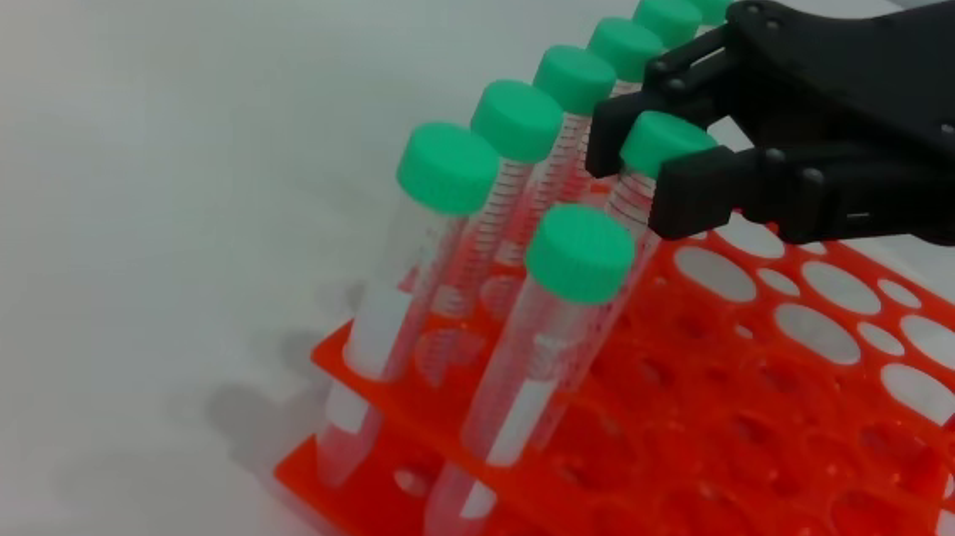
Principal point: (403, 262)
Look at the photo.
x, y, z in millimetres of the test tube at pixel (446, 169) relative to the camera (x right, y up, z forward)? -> (9, 19, 209)
